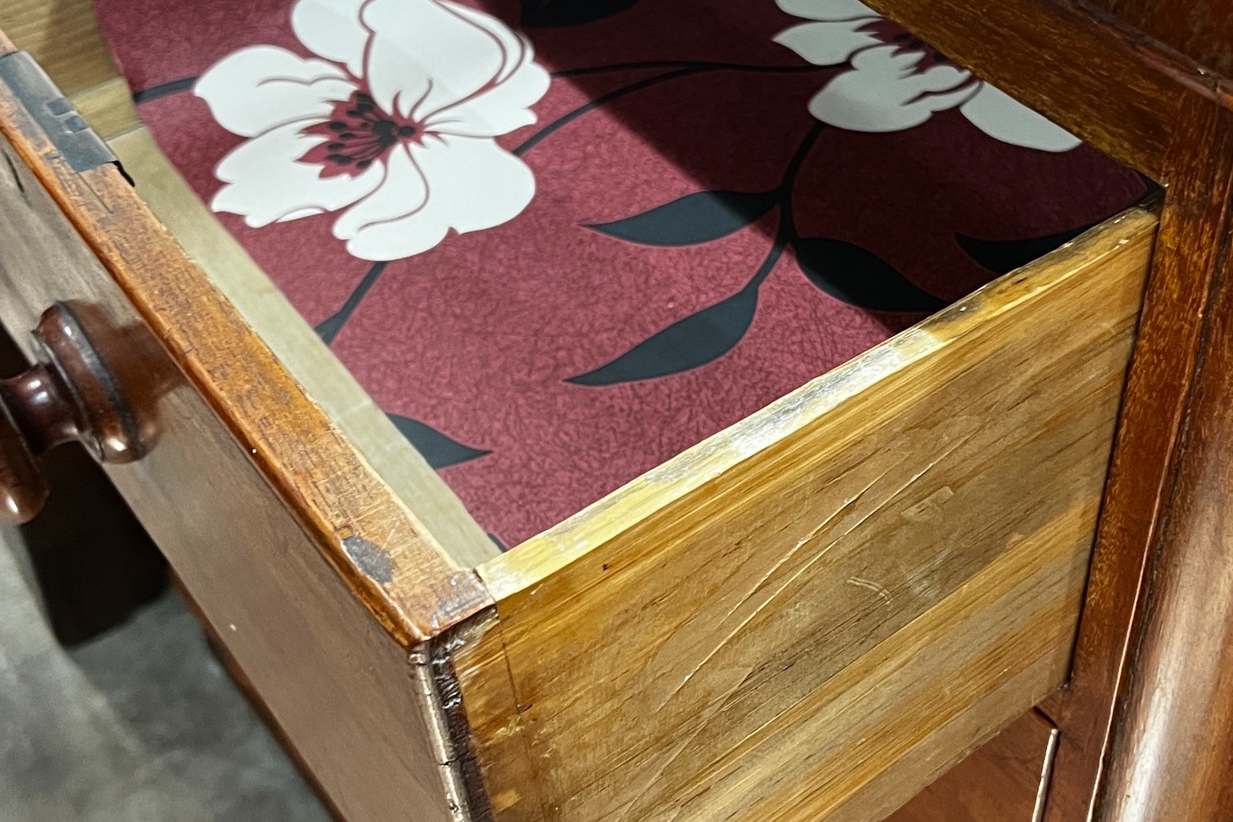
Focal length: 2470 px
depth from camera for the drawer liner paper seen at (575, 157)
Options: 34 inches | 52 inches | 80 inches
34 inches
